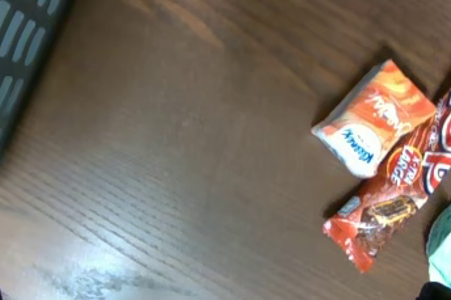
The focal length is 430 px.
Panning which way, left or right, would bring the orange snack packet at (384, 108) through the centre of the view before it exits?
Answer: right
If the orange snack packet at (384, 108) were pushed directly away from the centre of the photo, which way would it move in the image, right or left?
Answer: right
